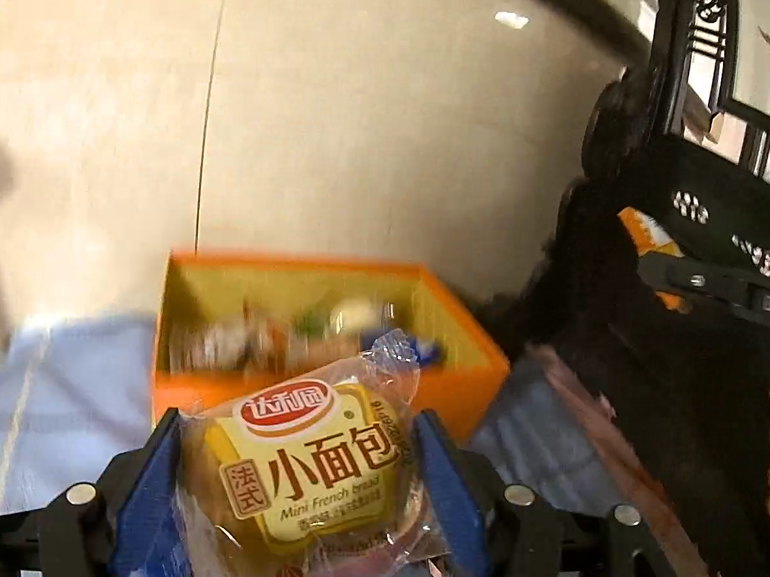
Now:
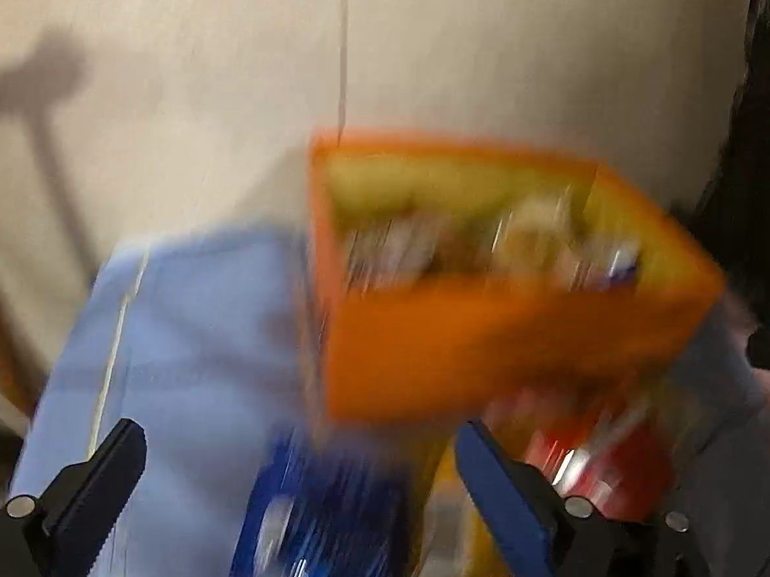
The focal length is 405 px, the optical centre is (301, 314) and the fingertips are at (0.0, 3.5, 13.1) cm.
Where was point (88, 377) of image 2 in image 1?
[1, 420]
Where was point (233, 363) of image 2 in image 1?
[106, 418]
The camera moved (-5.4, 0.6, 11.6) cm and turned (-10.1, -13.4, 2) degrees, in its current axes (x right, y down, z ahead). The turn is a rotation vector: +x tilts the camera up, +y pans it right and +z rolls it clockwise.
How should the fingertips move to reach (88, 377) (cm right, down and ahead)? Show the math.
Same point in image 1: (1, 420)
Lens distortion: too large to triangulate
Depth ≈ 27.9 cm
Right of the camera ≈ -16.5 cm
Down from the camera ≈ 4.9 cm
Offset = (right, down, depth) - fingertips = (-16.5, 4.9, 27.9) - (0.0, 3.5, 13.1) = (-16.5, 1.4, 14.8) cm
Between the fingers? no
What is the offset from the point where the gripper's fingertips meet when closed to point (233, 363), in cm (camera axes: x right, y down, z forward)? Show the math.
Same point in image 1: (106, 418)
Lens distortion: too large to triangulate
Depth ≈ 28.8 cm
Right of the camera = (x - centre x) · depth / focal length = (233 - 301) · 28.8 / 405 = -4.8 cm
Down from the camera = (y - centre y) · depth / focal length = (363 - 314) · 28.8 / 405 = 3.5 cm
Offset = (right, down, depth) - fingertips = (-4.8, 3.5, 28.8) - (0.0, 3.5, 13.1) = (-4.8, 0.0, 15.7) cm
Between the fingers? no
